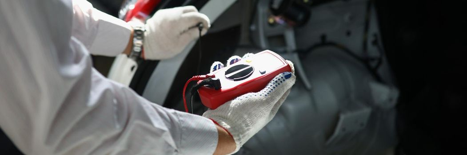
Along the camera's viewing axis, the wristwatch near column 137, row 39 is 46 in out.
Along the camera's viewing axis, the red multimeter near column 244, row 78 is 35 in out.
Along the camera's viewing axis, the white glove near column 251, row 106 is 35 in out.
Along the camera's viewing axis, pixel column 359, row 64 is 62 in out.
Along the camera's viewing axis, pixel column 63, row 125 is 30 in out.
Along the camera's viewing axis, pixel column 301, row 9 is 55 in out.
